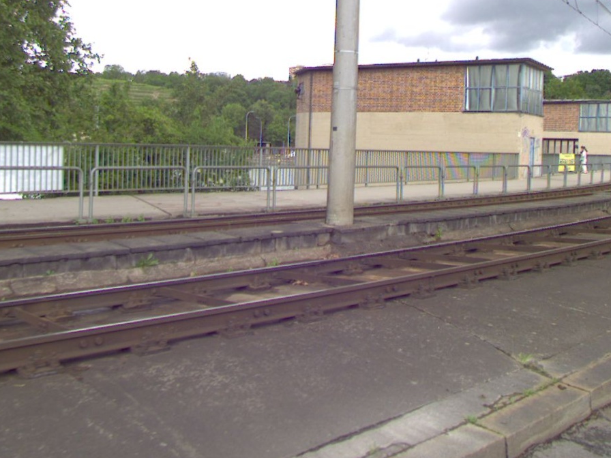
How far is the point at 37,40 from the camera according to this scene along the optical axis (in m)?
28.8

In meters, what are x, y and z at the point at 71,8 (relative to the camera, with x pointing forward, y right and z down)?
(33.81, -12.30, -11.10)

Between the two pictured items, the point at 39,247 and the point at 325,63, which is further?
the point at 325,63

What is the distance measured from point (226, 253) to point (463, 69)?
27845 mm

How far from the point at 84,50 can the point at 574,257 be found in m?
29.9

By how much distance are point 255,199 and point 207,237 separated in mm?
7882

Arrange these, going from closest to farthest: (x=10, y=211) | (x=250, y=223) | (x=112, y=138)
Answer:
(x=250, y=223), (x=10, y=211), (x=112, y=138)

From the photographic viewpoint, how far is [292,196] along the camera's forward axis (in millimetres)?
17153

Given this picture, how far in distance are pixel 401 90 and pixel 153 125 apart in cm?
2079

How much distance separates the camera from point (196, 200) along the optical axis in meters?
15.1

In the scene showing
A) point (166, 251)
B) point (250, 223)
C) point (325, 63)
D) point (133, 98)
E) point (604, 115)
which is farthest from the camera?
point (604, 115)

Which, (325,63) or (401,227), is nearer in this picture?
(401,227)

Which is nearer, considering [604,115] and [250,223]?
[250,223]

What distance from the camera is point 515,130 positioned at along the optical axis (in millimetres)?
33034

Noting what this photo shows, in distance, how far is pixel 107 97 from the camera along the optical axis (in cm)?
1702

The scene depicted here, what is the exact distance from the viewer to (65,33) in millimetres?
29647

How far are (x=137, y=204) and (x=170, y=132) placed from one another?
13.7 ft

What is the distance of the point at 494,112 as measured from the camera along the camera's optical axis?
32909mm

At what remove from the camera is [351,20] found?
9.57 metres

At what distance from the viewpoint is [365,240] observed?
965 cm

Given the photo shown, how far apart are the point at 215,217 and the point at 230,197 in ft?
14.2

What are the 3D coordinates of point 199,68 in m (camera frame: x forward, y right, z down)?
(19.41, -3.12, -4.52)

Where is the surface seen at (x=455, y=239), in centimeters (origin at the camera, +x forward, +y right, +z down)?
(951, 204, 12)
